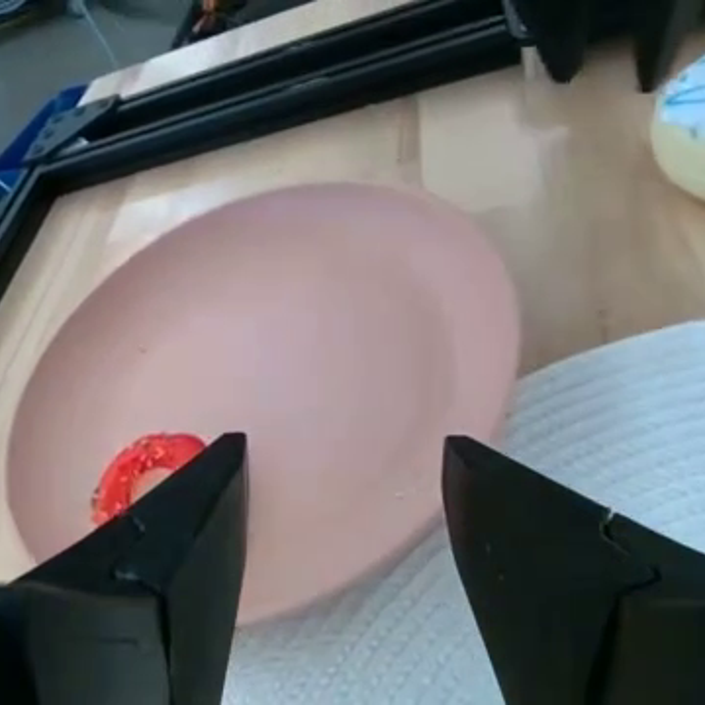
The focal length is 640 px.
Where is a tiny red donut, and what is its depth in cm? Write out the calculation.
Position in the image: (161, 451)
Opposite edges: (93, 502), (182, 435)
Apparent size = √((182 - 93)² + (502 - 435)²) = 111 px
True size ≈ 3.7 cm
Depth = focal length × true size / apparent size = 640 × 3.7 / 111 = 21.3 cm
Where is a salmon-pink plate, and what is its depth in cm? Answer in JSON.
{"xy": [306, 324], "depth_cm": 26.0}
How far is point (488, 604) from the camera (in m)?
0.087
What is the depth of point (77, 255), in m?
0.364
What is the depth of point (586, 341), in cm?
21.0
